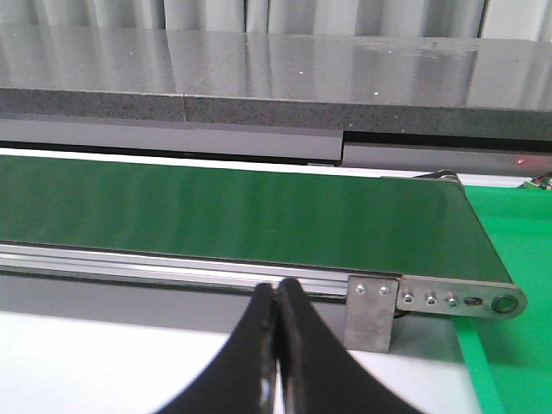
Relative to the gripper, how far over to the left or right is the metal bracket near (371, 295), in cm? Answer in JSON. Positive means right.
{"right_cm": 6.4}
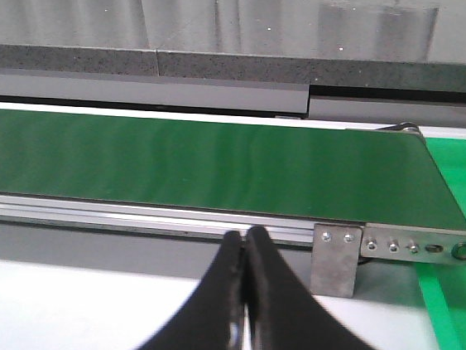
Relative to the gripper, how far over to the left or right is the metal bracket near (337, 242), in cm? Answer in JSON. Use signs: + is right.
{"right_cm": 6.6}
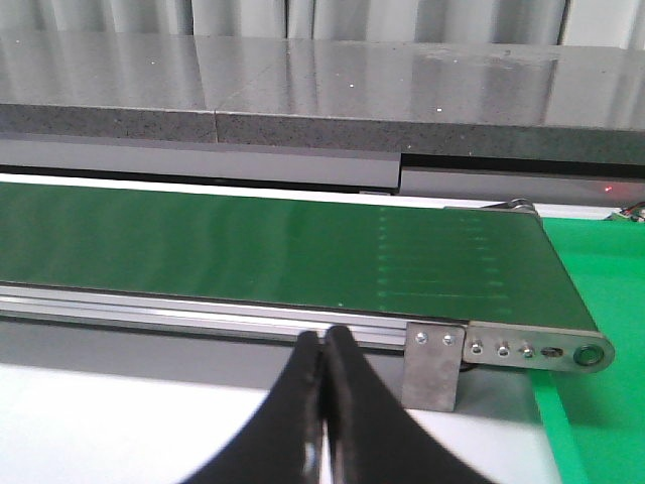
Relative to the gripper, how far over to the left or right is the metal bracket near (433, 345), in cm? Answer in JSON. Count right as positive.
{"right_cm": 6.5}
